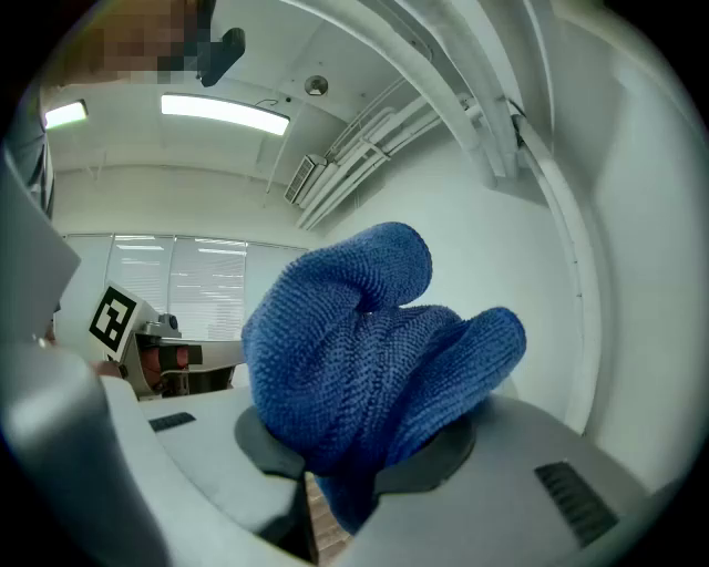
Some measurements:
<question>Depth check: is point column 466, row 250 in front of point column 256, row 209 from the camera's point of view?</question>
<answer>Yes.</answer>
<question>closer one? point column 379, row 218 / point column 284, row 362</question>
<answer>Point column 284, row 362.</answer>
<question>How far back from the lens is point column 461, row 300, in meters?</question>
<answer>1.26 meters.</answer>
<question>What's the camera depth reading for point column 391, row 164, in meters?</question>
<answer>1.85 meters.</answer>
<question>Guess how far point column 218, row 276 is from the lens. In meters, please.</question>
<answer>2.04 meters.</answer>
